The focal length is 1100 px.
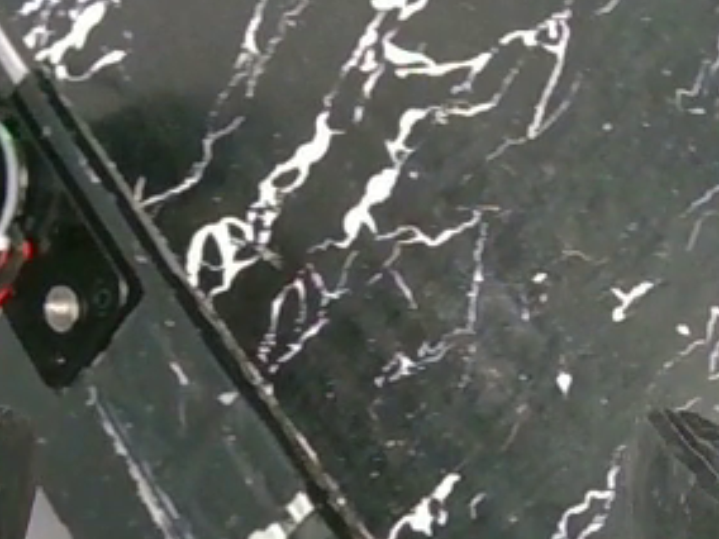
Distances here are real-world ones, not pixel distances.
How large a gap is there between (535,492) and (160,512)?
172 millimetres

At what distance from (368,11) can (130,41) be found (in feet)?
0.402

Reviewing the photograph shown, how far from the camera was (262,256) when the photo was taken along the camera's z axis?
0.427 m

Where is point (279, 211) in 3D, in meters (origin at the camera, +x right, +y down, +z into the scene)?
(-0.030, -0.022, 0.422)

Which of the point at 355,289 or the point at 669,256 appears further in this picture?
the point at 355,289

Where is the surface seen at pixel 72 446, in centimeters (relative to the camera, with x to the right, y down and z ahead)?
(-12.7, 7.9, 48.8)

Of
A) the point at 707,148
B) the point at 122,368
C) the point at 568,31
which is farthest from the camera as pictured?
the point at 122,368

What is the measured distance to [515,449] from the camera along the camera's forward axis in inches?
14.26

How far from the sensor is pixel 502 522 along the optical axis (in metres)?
0.364

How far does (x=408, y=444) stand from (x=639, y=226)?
0.112 metres

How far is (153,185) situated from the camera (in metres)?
0.461

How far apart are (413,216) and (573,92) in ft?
0.234

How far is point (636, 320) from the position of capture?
0.339 metres

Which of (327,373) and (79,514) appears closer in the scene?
(327,373)

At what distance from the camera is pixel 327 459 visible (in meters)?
0.406

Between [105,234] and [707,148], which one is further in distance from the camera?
[105,234]

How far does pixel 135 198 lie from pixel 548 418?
20.8 cm

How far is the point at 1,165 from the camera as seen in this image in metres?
0.484

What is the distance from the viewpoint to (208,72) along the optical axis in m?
0.444

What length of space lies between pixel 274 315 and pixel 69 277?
115 millimetres

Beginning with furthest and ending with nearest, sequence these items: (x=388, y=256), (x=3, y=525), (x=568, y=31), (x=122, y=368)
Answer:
(x=122, y=368)
(x=388, y=256)
(x=568, y=31)
(x=3, y=525)

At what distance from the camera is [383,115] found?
395 millimetres

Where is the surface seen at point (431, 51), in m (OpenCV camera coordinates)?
(0.025, -0.075, 0.383)
